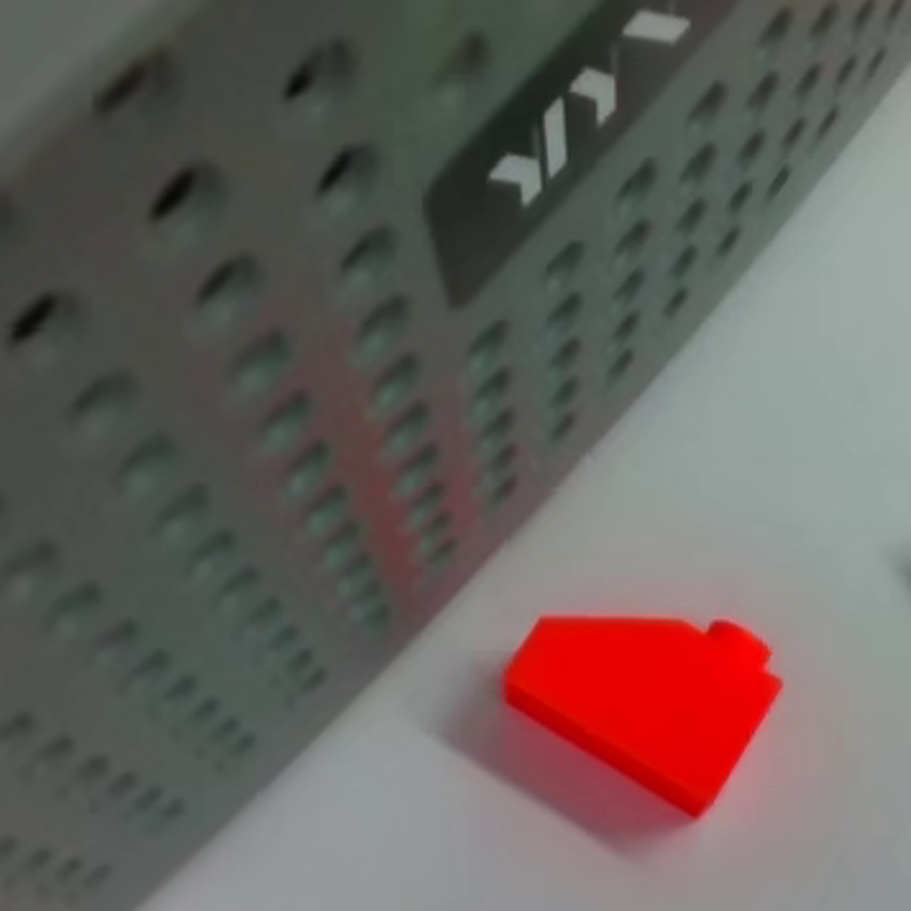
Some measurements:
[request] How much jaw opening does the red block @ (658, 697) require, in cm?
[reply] around 2.0 cm
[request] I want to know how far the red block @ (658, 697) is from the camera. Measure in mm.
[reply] around 199 mm
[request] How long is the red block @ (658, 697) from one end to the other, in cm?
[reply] around 3.0 cm
